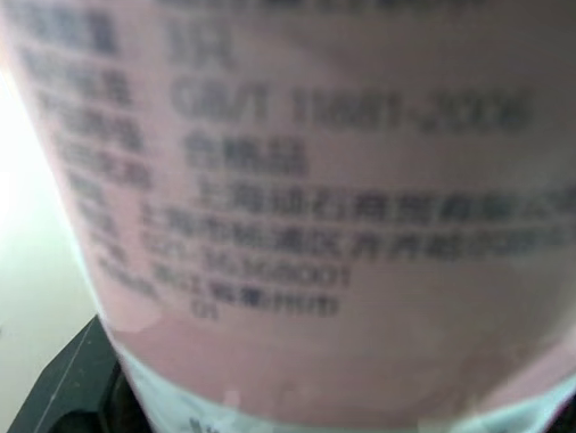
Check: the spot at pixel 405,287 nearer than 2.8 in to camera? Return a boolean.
true
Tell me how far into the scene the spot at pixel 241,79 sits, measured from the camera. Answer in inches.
1.6
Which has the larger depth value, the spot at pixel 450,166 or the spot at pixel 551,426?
spot at pixel 551,426
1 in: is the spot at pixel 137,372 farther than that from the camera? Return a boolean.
true
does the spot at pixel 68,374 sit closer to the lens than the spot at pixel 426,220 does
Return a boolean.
false
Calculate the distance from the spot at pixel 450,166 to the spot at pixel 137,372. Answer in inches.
1.9
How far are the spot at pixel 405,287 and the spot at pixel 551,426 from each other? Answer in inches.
1.5
